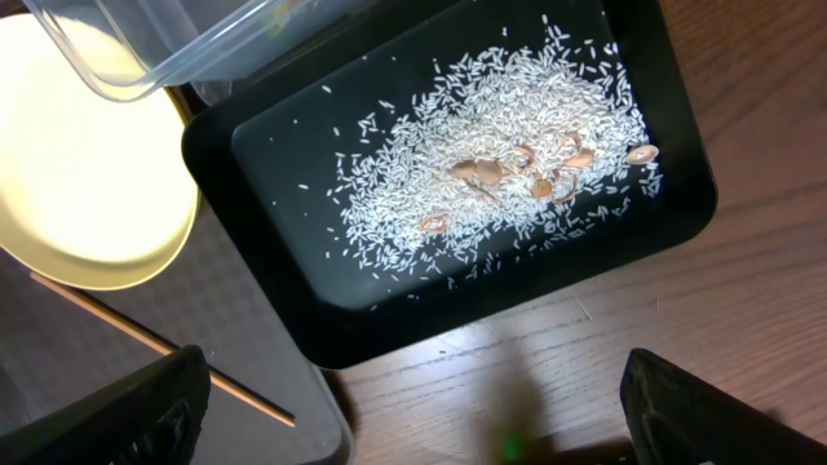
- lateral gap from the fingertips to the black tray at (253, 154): Left 11 cm.
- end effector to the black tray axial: 21 cm.
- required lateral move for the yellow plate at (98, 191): Left.
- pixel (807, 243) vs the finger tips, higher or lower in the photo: Higher.
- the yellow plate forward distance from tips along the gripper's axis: 22 cm.
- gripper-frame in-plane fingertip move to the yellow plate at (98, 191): Left 23 cm / down 3 cm.
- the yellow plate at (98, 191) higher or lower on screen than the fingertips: Higher.
